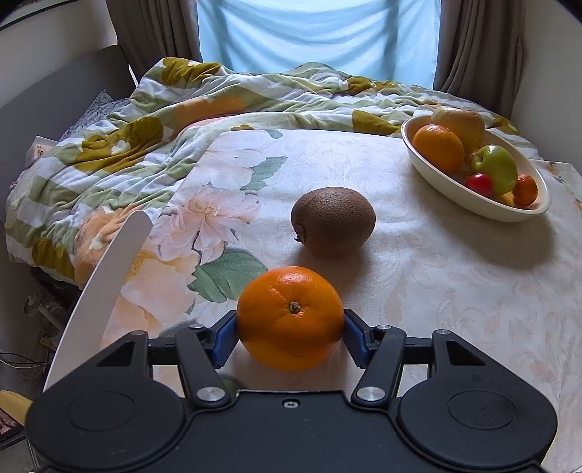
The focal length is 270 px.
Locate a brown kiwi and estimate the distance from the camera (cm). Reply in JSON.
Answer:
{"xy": [333, 220], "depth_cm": 17.5}

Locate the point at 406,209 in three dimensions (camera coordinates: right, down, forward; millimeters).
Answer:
(104, -41, 227)

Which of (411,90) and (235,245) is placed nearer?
(235,245)

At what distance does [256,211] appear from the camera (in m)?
0.234

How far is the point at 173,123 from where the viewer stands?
73.5 centimetres

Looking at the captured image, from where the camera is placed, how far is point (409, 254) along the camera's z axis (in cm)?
19.6

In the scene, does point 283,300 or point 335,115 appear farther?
point 335,115

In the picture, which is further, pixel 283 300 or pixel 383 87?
pixel 383 87

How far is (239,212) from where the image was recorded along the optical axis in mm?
235

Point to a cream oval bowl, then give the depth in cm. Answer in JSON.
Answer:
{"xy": [473, 198], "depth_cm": 19.2}

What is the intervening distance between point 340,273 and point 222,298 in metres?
0.084

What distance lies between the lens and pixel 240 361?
0.153 meters

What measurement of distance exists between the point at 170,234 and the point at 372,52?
4.837 ft

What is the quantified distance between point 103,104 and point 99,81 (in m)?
0.168

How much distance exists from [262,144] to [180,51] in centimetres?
128.7

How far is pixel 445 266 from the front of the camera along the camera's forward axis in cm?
18.7

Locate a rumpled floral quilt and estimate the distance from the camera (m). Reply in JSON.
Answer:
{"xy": [153, 120], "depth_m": 0.718}

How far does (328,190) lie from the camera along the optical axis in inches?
7.34

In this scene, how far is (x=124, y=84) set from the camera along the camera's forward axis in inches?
41.74

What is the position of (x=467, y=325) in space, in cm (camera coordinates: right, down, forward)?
(12.2, 4.9, 15.5)
